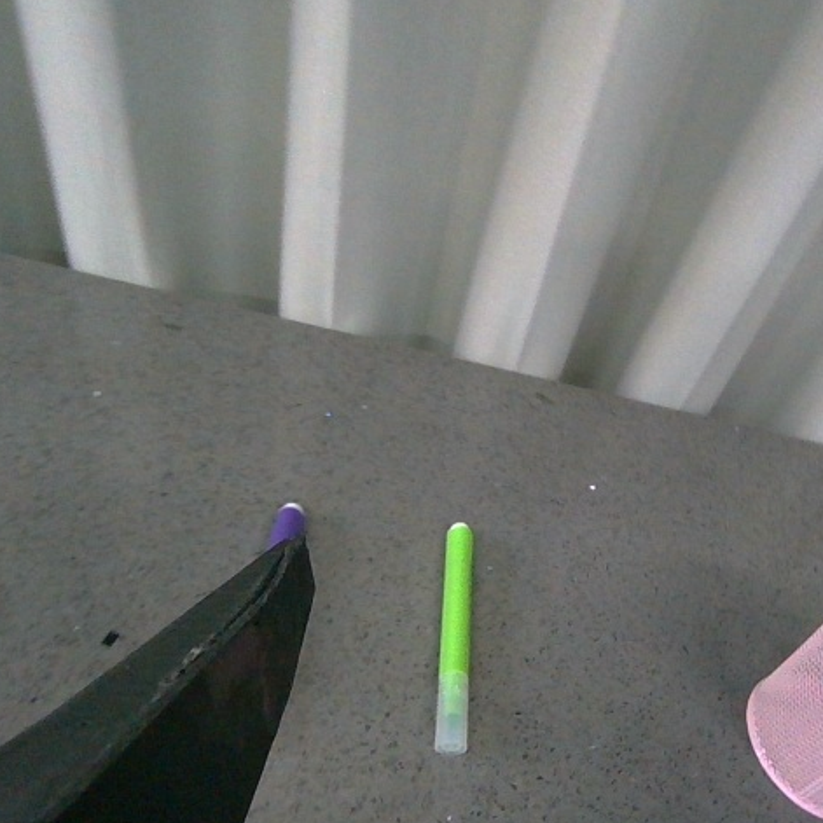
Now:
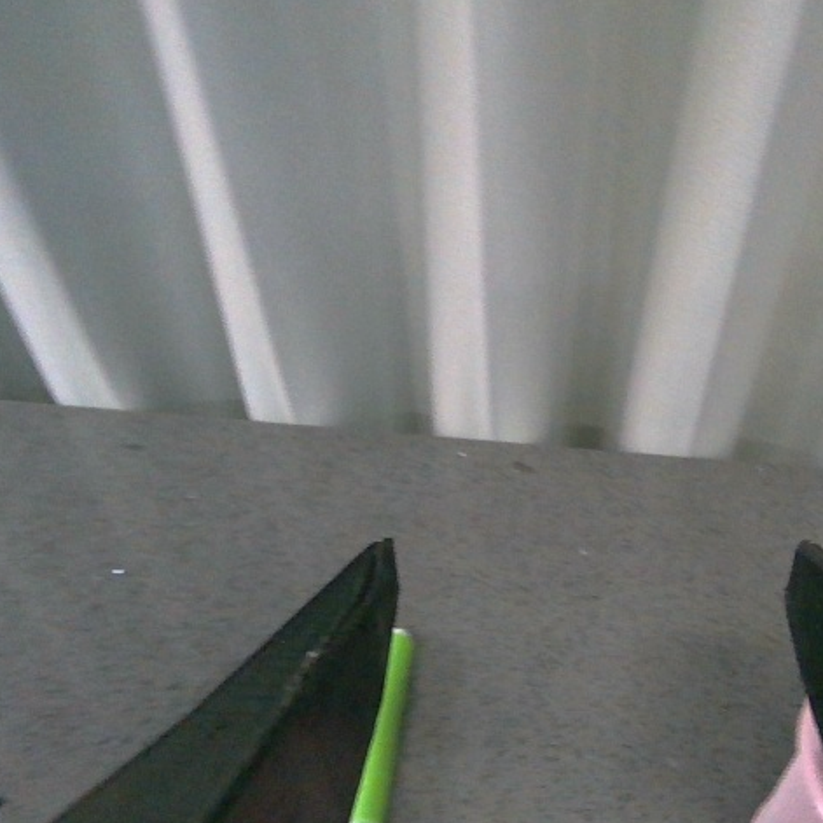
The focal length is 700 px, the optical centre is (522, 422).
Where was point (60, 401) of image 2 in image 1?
[80, 267]
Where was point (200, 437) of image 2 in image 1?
[238, 327]
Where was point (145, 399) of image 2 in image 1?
[174, 280]
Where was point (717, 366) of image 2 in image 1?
[727, 335]
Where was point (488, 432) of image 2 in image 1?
[513, 363]
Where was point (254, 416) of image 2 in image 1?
[288, 315]
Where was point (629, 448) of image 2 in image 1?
[630, 395]
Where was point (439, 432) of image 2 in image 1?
[463, 356]
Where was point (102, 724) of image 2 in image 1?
[200, 578]
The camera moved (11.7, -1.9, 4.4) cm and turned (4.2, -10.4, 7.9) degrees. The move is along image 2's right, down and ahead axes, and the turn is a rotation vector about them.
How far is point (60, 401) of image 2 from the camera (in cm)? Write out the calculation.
Match in image 1: (80, 267)
Lens distortion: small
Without the rotation = (80, 267) rotated by (-4.2, 10.4, -7.9) degrees = (233, 379)
Shift in x = 233 - 60 = 173 px
Pixels from centre = 233 - 522 = -289 px
Depth = (focal length · move right - pixels from centre · move ahead) / shift = (700 · 11.7 - (-289) · 4.4) / 173 = (8190 - (-1271.6)) / 173 = 9461.6 / 173 = 54.7 cm
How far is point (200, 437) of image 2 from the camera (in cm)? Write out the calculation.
Match in image 1: (238, 327)
Lens distortion: small
Without the rotation = (238, 327) rotated by (-4.2, 10.4, -7.9) degrees = (372, 412)
Shift in x = 372 - 200 = 172 px
Pixels from centre = 372 - 522 = -150 px
Depth = (focal length · move right - pixels from centre · move ahead) / shift = (700 · 11.7 - (-150) · 4.4) / 172 = (8190 - (-660)) / 172 = 8850 / 172 = 51.5 cm
